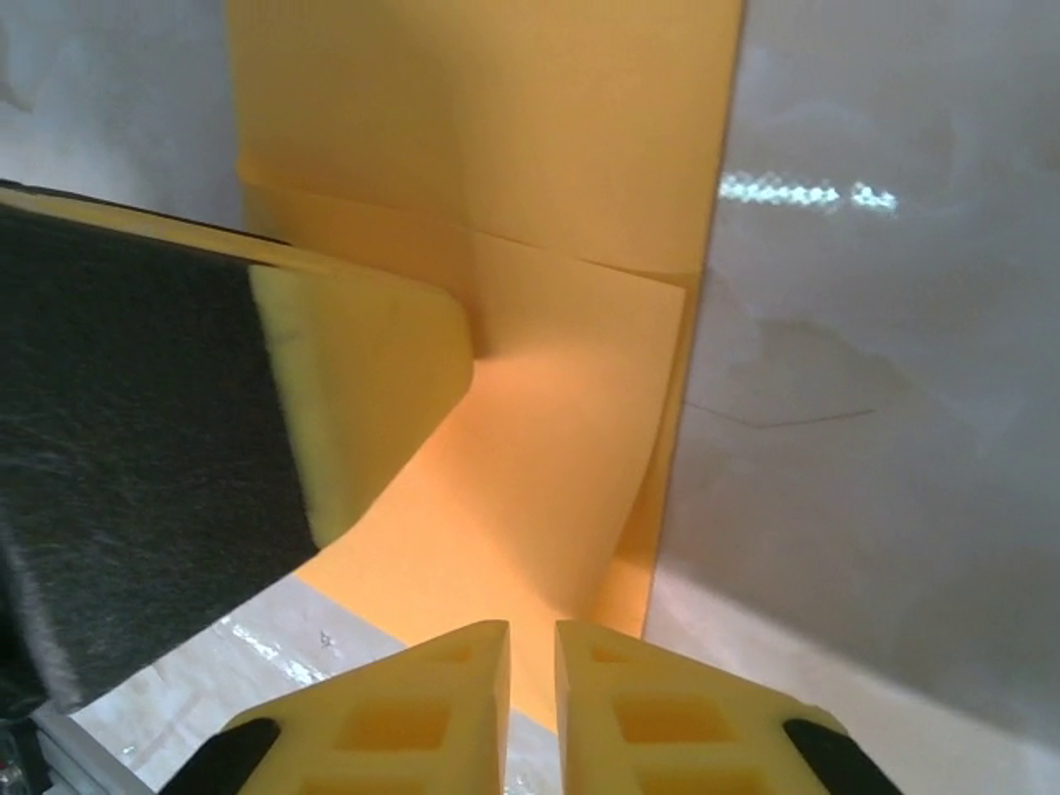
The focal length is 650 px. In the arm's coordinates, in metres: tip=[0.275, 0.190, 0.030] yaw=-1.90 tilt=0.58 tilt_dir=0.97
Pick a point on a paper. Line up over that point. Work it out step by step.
Paper: pixel (547, 449)
Where the gripper would land: (601, 579)
Error right in the image ≈ -0.011 m
Error up in the image ≈ 0.023 m
Image right, in the arm's axes = (cos(yaw), sin(yaw)) = (cos(-1.90), sin(-1.90)) = (-0.323, -0.946)
Image up, in the arm's axes = (-sin(yaw), cos(yaw)) = (0.946, -0.323)
Move = error right * image right + error up * image up = -0.011 * (-0.323, -0.946) + 0.023 * (0.946, -0.323) = (0.025, 0.003) m
New position = tip + move = (0.275, 0.190) + (0.025, 0.003) = (0.300, 0.193) m
Distance to move = sqrt(0.025^2 + 0.003^2) = 0.025 m
Lined up to begin with (within 0.02 m)? 0.025 >= 0.02, so no
